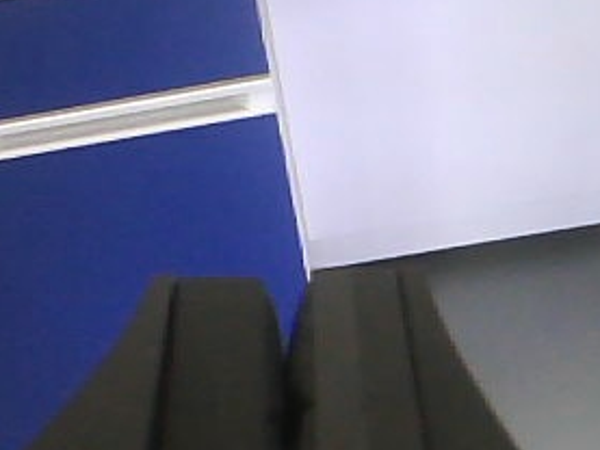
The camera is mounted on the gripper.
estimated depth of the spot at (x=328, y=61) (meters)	1.258
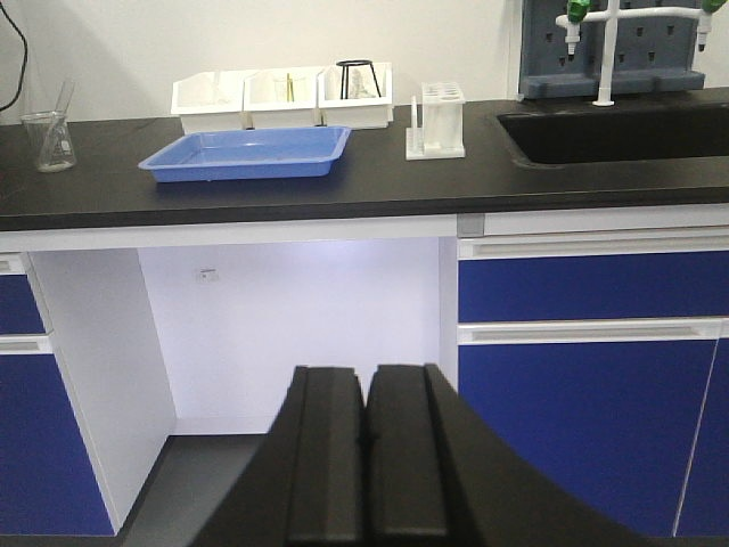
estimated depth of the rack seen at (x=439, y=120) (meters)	0.952
